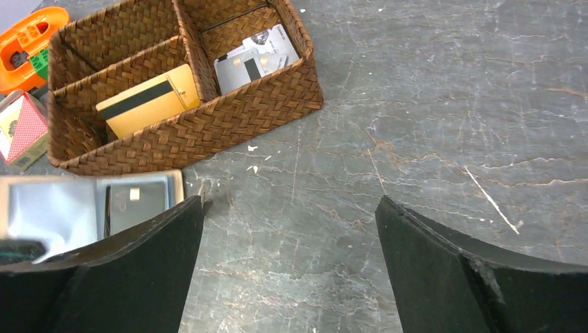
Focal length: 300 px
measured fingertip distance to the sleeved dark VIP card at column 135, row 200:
20.8 centimeters
